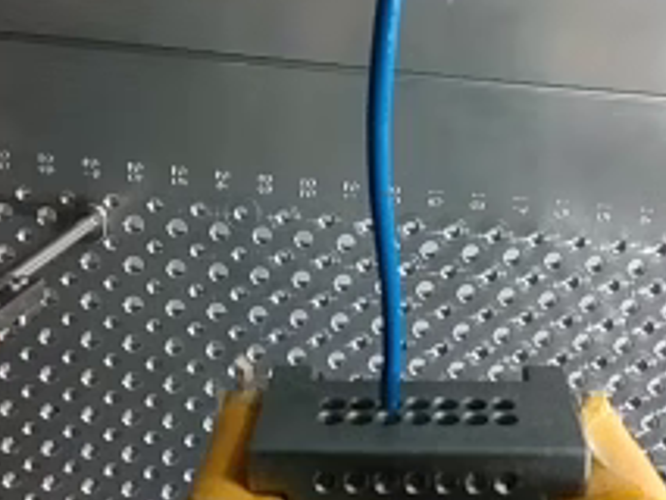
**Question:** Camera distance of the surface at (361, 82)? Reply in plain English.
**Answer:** About 42.8 cm.

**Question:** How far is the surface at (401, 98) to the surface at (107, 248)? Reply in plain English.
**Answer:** Roughly 15.6 cm.

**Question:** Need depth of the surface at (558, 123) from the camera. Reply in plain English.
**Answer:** Looks like 42.6 cm.

